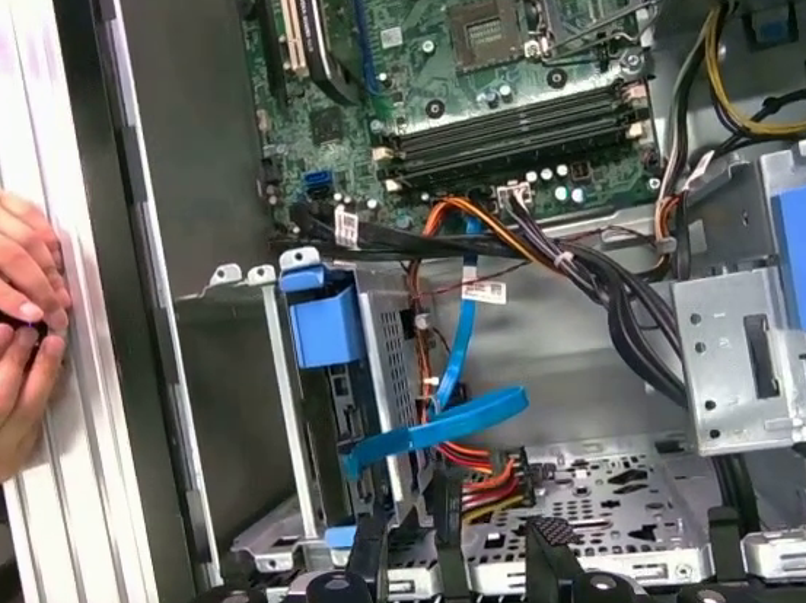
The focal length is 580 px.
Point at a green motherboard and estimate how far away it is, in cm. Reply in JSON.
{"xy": [462, 91], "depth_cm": 35.6}
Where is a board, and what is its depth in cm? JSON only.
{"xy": [423, 8], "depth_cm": 36.0}
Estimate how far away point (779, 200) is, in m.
0.18
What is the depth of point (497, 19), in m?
0.35
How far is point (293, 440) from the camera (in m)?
0.24
